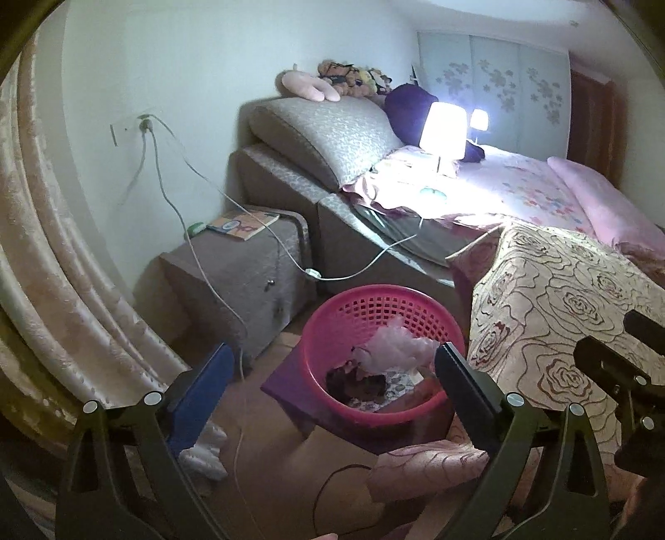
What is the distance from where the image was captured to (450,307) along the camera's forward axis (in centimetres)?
82.5

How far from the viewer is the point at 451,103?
104.31 inches

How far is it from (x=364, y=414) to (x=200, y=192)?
0.972 meters

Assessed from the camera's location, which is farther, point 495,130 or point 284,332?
point 495,130

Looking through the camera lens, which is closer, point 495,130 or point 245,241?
point 245,241

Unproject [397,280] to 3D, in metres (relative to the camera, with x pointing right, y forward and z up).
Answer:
(0.234, 0.897, -0.013)

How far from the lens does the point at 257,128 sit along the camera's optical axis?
0.933 m

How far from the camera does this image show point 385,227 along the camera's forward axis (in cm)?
87.7

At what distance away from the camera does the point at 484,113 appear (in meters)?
1.702

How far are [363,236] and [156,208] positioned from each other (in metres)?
0.754

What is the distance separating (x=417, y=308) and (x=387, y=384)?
0.393 ft

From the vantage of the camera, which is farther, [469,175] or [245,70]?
[469,175]

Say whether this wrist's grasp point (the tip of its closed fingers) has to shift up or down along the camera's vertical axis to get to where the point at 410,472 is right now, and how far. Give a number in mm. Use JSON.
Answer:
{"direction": "down", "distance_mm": 155}

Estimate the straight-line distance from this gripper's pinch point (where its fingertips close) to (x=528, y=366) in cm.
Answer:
20.2

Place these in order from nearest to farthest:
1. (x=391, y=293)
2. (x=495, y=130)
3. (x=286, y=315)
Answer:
(x=391, y=293), (x=286, y=315), (x=495, y=130)

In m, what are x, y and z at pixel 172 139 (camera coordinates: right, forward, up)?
(-0.574, 0.695, 0.495)

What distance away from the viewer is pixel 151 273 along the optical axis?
78.2 cm

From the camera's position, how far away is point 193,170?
82.0cm

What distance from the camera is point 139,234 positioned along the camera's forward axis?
70.3cm

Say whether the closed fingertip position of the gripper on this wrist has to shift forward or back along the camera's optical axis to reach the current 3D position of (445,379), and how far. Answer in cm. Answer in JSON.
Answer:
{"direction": "back", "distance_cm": 3.6}

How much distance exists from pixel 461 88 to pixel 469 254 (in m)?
3.503

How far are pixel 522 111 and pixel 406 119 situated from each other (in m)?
2.537

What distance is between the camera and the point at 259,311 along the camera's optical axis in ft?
2.804

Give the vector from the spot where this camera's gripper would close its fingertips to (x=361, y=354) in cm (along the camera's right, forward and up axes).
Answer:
(4.7, 26.5, -8.8)

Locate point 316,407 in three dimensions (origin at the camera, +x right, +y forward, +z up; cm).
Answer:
(-2.7, 41.6, -23.3)

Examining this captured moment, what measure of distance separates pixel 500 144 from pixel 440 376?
382.3 cm

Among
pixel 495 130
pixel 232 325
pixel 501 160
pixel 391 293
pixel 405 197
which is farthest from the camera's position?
pixel 495 130
